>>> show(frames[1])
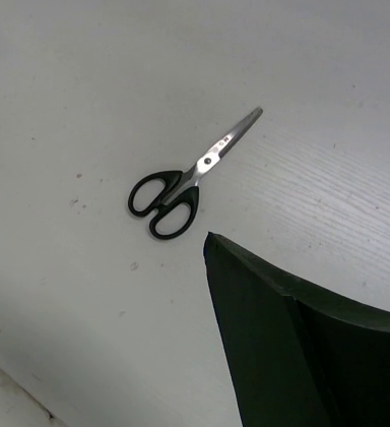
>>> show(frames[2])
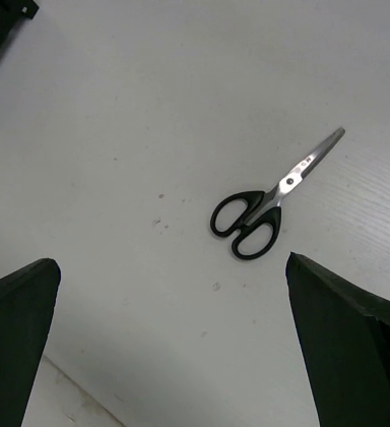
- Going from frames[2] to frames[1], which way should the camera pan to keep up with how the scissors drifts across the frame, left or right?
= left
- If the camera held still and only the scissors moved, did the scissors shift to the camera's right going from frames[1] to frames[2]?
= yes
